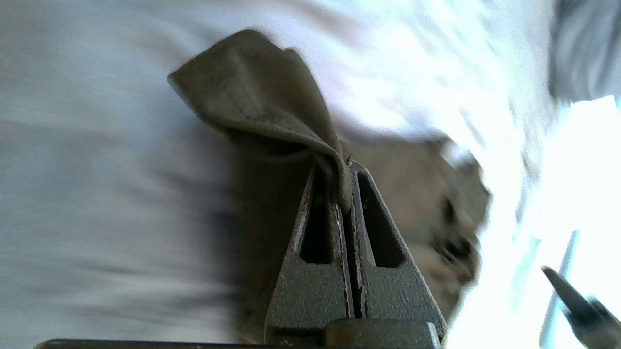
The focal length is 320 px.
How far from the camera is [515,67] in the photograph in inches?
20.44

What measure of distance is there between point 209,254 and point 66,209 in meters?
0.077

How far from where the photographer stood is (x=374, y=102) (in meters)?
0.280

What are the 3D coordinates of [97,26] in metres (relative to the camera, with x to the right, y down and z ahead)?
(-0.091, -0.065, 0.135)

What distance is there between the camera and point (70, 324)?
14.4cm

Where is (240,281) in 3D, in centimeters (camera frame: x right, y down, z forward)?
(-4.4, 6.6, 20.3)

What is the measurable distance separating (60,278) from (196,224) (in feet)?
0.212

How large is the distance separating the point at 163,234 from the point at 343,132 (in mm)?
159

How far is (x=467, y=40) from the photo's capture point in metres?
0.362

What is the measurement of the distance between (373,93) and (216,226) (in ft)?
0.572

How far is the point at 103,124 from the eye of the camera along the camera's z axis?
0.466 feet

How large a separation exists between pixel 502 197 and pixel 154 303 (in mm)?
655

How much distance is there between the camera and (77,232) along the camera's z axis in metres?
0.140

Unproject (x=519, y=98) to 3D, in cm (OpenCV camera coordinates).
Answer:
(38.8, -14.8, 57.8)

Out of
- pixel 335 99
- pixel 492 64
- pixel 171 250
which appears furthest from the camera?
pixel 492 64

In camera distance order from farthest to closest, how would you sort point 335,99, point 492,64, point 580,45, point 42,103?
point 580,45 > point 492,64 > point 335,99 > point 42,103

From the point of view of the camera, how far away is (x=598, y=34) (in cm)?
69.5

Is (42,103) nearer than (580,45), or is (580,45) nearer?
(42,103)

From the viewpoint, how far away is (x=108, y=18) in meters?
0.137

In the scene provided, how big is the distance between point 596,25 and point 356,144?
0.779 metres

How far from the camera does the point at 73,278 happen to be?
0.461 ft

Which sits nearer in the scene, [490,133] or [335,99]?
[335,99]

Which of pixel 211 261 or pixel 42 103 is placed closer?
pixel 42 103
